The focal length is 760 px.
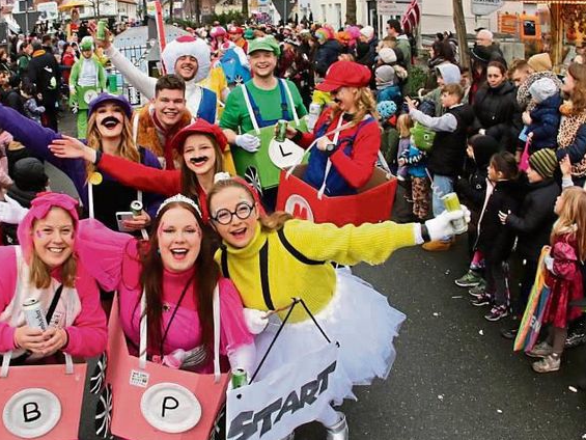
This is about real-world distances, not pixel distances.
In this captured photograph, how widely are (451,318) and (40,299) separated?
360cm

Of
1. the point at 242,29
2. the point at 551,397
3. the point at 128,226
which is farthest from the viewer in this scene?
the point at 242,29

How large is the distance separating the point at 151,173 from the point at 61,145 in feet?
1.78

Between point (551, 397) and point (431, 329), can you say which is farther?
point (431, 329)

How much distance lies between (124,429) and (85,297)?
25.4 inches

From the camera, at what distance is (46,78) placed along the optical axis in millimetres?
14526

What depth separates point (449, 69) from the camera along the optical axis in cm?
768

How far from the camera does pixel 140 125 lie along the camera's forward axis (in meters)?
5.35

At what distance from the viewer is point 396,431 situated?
15.0 feet

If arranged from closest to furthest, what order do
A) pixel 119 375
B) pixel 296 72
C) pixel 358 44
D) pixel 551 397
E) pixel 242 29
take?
pixel 119 375 < pixel 551 397 < pixel 358 44 < pixel 296 72 < pixel 242 29

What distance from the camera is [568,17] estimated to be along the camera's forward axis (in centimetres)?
1597

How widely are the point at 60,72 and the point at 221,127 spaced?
11841mm

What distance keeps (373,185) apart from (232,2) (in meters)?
55.8

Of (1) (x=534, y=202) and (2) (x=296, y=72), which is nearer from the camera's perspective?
(1) (x=534, y=202)

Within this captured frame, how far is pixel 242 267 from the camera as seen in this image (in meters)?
3.69

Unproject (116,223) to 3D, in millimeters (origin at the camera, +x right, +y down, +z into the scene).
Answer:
(-1100, 22, 4708)

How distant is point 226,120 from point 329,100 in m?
0.82

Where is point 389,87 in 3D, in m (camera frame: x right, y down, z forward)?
(1.22, -1.69, 9.73)

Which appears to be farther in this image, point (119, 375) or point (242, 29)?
point (242, 29)

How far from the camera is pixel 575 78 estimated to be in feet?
21.3

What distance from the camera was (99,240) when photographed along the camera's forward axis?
3.86m

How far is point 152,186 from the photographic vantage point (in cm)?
450

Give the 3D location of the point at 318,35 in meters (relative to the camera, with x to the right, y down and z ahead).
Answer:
(0.53, -3.87, 15.93)
